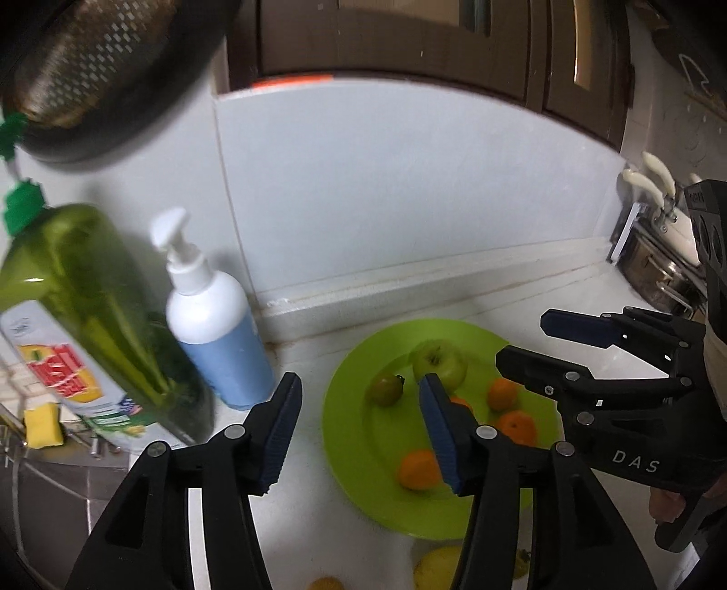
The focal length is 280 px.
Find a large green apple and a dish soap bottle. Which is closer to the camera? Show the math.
Large green apple: pixel (440, 357), depth ~ 22.7 cm
Dish soap bottle: pixel (208, 308), depth ~ 15.6 cm
Depths: 15.6 < 22.7
Answer: dish soap bottle
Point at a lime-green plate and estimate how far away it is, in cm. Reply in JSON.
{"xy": [367, 439], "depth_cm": 21.4}
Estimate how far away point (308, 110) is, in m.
0.17
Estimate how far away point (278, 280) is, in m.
0.26
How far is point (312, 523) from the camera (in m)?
0.17
